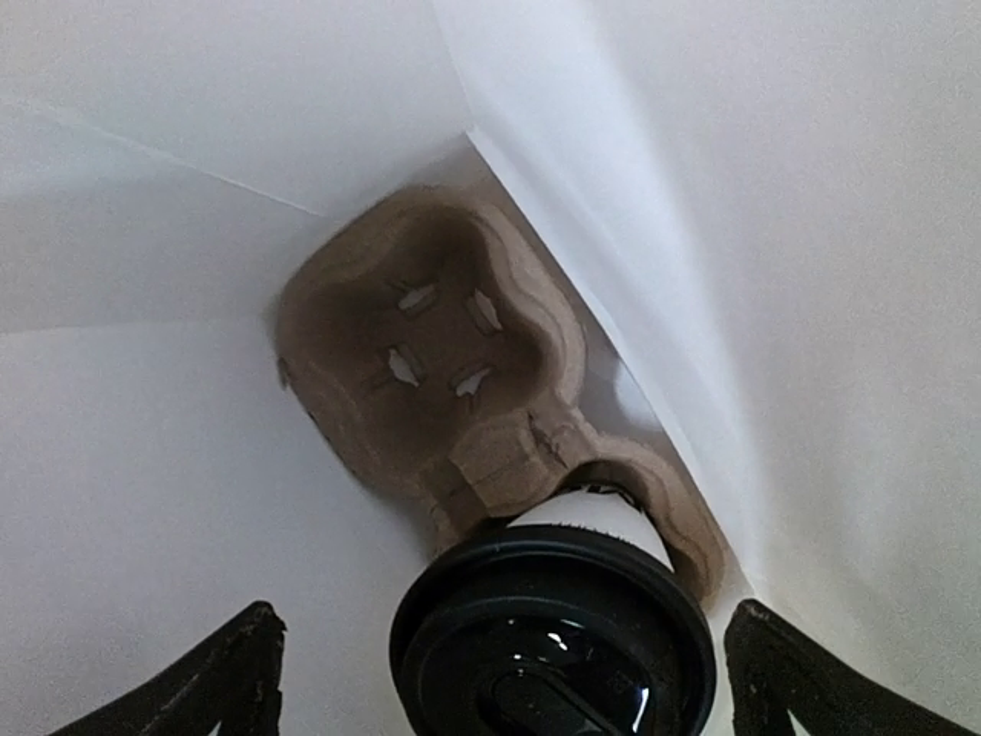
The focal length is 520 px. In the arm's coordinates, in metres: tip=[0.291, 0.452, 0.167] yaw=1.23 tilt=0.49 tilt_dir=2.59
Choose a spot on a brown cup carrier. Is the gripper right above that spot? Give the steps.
Brown cup carrier: pixel (414, 376)
Where the gripper would land: (471, 501)
Gap right in the picture ≈ -0.025 m
Gap up in the picture ≈ 0.059 m
Picture right, in the arm's axes = (cos(yaw), sin(yaw)) = (cos(1.23), sin(1.23)) = (0.334, 0.942)
Picture up, in the arm's axes = (-sin(yaw), cos(yaw)) = (-0.942, 0.334)
Move = gap right × picture right + gap up × picture up = -0.025 × (0.334, 0.942) + 0.059 × (-0.942, 0.334) = (-0.064, -0.004) m
Target = tip + move = (0.291, 0.452) + (-0.064, -0.004) = (0.227, 0.448) m
Distance to move = √((-0.064)² + (-0.004)²) = 0.064 m
Lined up (within 0.02 m)? 0.064 ≥ 0.02, so no
